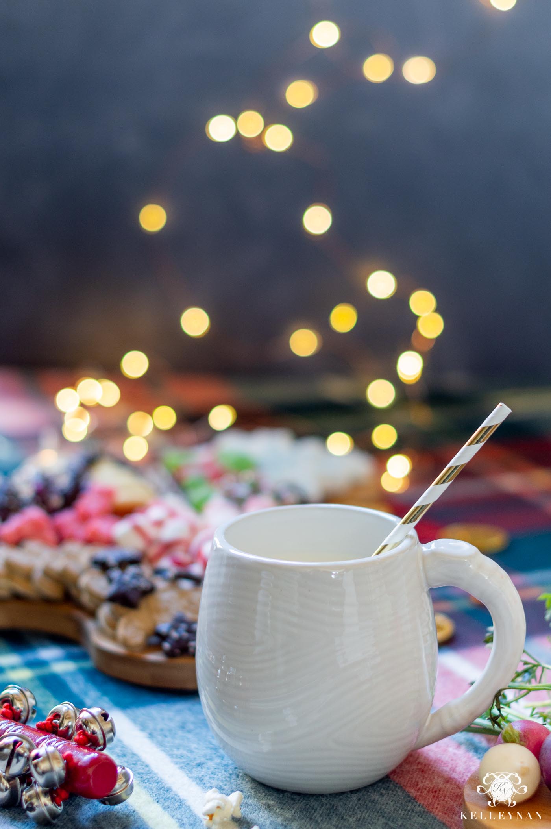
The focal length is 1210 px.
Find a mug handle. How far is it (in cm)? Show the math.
Location: (504, 621)
Edges: (469, 724), (476, 548)
Apparent span = √((476 − 469)² + (724 − 548)²) = 176 px
Physical span ≈ 7.0 cm
Depth = focal length × physical span ÷ apparent span = 1210 × 7.0 ÷ 176 = 48.1 cm
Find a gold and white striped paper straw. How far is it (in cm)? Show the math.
Location: (444, 478)
Edges: (378, 554), (507, 406)
Apparent span = √((507 − 378)² + (554 − 406)²) = 196 px
Physical span ≈ 7.9 cm
Depth = focal length × physical span ÷ apparent span = 1210 × 7.9 ÷ 196 = 48.8 cm
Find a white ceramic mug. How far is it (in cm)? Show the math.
Location: (335, 643)
Edges: (199, 673), (520, 606)
Apparent span = √((520 − 199)² + (673 − 606)²) = 328 px
Physical span ≈ 12.8 cm
Depth = focal length × physical span ÷ apparent span = 1210 × 12.8 ÷ 328 = 47.2 cm
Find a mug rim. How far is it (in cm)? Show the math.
Location: (309, 565)
Edges: (213, 538), (418, 540)
Apparent span = √((418 − 213)² + (540 − 538)²) = 205 px
Physical span ≈ 8.3 cm
Depth = focal length × physical span ÷ apparent span = 1210 × 8.3 ÷ 205 = 49.0 cm
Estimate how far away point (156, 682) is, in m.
0.592
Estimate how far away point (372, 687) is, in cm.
46.6
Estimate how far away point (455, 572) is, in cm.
48.4
